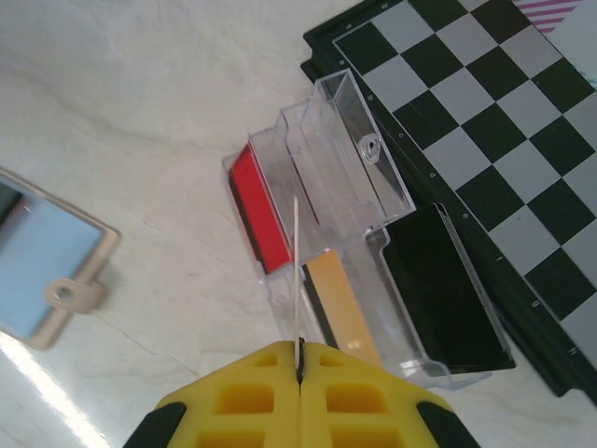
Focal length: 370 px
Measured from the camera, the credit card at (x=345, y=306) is twenty-three centimetres away.
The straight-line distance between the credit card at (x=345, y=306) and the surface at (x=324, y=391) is seventeen centimetres.
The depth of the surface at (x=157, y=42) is thirty-five centimetres.
